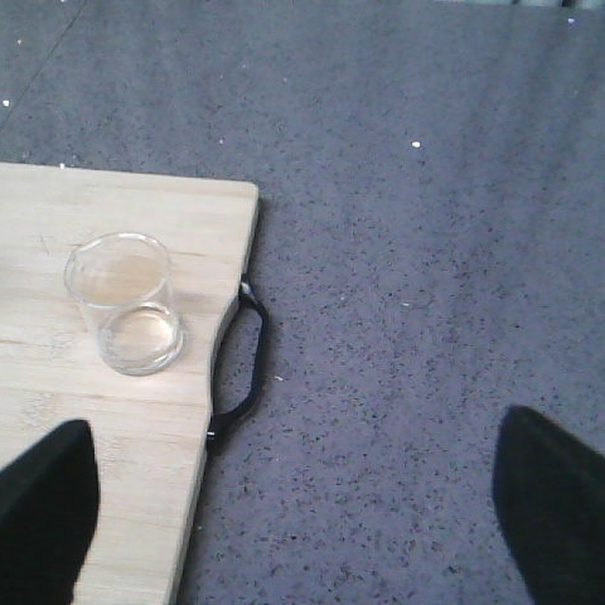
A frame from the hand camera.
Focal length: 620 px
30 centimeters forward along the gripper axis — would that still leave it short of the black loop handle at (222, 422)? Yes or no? No
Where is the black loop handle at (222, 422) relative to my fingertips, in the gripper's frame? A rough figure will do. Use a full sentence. The fingertips will meet the black loop handle at (222, 422) after a gripper-frame move of 4 centimeters left, 10 centimeters down and 17 centimeters forward.
